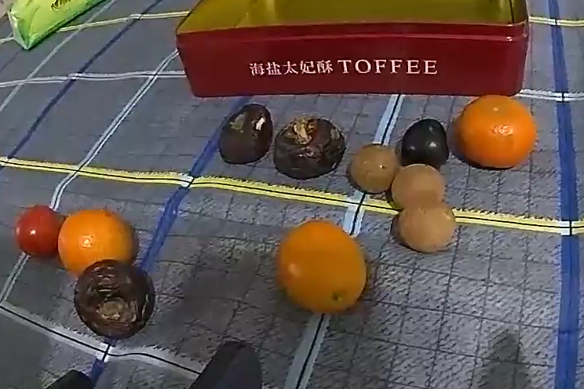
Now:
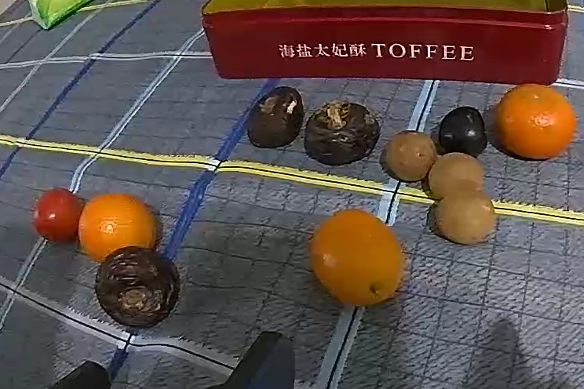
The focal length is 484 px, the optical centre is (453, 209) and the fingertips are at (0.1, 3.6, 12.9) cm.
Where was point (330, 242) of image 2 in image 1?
[295, 253]
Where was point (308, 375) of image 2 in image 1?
[276, 381]
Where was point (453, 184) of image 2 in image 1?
[414, 195]
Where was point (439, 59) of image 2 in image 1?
[403, 73]
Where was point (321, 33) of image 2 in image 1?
[290, 51]
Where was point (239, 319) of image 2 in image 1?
[212, 328]
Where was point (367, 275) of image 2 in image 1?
[331, 284]
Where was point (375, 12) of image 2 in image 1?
[343, 29]
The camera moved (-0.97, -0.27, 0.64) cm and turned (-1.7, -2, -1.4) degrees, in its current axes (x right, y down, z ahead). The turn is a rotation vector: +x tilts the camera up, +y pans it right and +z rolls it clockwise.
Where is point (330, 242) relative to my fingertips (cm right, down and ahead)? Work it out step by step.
Same point in image 1: (295, 253)
Lens distortion: too large to triangulate
Depth by eye ≈ 18.3 cm
Right of the camera ≈ -4.8 cm
Down from the camera ≈ 1.3 cm
Offset = (right, down, depth) − fingertips = (-4.8, 1.3, 18.3) − (0.1, 3.6, 12.9) = (-4.9, -2.3, 5.4) cm
Between the fingers? no
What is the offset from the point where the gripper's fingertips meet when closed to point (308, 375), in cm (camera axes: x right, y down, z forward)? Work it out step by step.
Same point in image 1: (276, 381)
Lens distortion: too large to triangulate
Depth by eye ≈ 17.4 cm
Right of the camera ≈ -5.6 cm
Down from the camera ≈ 6.5 cm
Offset = (right, down, depth) − fingertips = (-5.6, 6.5, 17.4) − (0.1, 3.6, 12.9) = (-5.7, 2.9, 4.5) cm
Between the fingers? no
